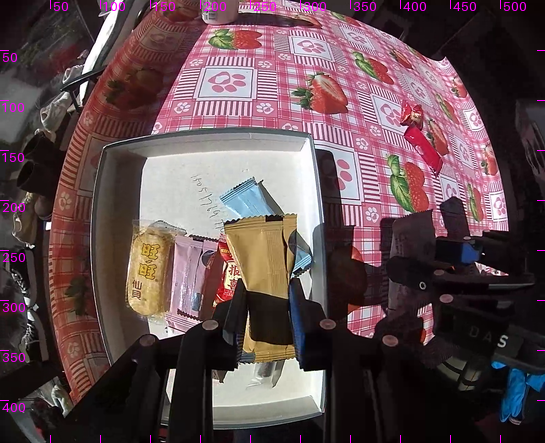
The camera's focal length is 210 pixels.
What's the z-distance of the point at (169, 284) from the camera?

around 6.7 inches

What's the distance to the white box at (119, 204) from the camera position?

around 7.0 inches

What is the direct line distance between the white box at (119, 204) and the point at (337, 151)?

around 9.8 inches

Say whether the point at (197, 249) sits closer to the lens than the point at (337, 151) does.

yep

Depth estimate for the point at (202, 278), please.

around 6.8 inches

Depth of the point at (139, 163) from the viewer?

around 7.3 inches

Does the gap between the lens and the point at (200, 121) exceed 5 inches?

yep

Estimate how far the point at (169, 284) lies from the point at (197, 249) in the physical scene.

around 1.7 inches

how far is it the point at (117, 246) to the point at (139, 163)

around 3.5 inches

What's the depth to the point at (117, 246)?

around 6.8 inches

